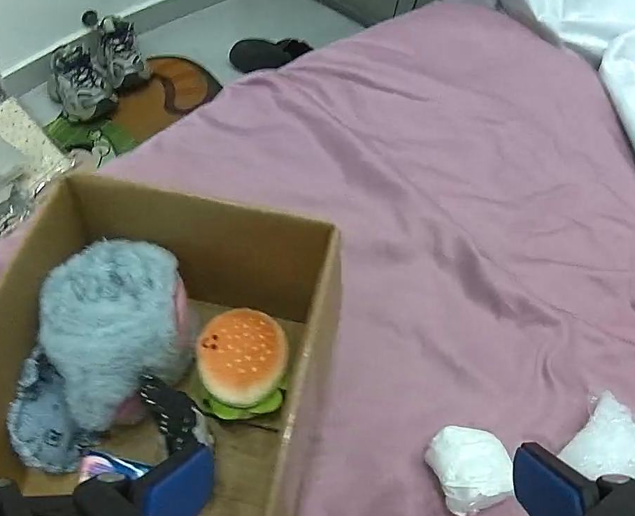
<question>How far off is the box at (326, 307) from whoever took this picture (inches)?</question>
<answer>Roughly 8.9 in from the viewpoint.</answer>
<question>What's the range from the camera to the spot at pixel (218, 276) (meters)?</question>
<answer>Its depth is about 0.285 m.</answer>
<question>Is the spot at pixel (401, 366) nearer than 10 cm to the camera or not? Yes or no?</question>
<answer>No.</answer>
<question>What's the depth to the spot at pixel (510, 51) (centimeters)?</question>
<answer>Maybe 51.0 cm.</answer>
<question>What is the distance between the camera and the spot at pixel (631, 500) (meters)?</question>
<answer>Depth: 0.075 m.</answer>
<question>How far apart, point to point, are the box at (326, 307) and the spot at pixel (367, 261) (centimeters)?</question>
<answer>It's about 11.4 cm.</answer>
